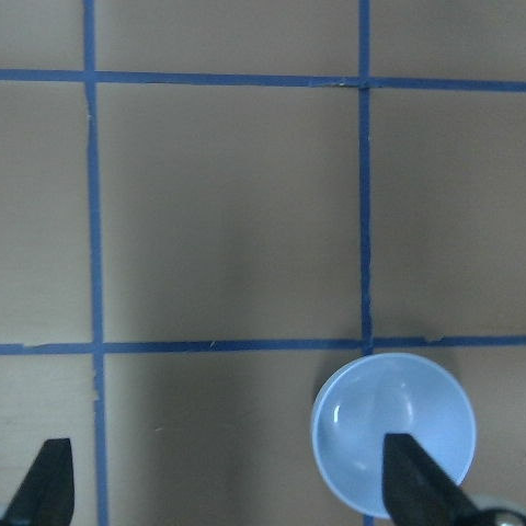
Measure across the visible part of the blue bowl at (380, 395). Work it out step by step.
Actual size ~ 13.4 cm
Opposite edges: (317, 464), (465, 394)
Size in the image = sqrt((465 - 317)**2 + (464 - 394)**2) = 164 px
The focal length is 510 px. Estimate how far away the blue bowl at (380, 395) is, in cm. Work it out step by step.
Distance from the camera = focal length * actual size / size in the image = 510 * 13.4 / 164 = 41.7 cm
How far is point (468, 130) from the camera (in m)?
0.46
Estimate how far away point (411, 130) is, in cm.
45.3
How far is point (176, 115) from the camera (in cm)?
43.8
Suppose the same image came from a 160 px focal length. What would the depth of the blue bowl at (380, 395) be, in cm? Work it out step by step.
Distance from the camera = focal length * actual size / size in the image = 160 * 13.4 / 164 = 13.1 cm
